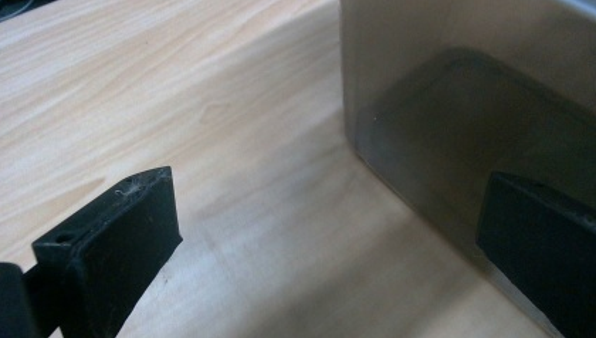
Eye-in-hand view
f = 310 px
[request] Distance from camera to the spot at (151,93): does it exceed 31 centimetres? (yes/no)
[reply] No.
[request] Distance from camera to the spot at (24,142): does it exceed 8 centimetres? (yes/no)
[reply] Yes.
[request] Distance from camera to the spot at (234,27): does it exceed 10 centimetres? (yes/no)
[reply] Yes.
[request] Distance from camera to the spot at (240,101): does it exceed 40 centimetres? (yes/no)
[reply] No.
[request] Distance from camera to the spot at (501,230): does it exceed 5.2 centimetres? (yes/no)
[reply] Yes.
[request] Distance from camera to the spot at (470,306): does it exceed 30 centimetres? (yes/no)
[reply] No.
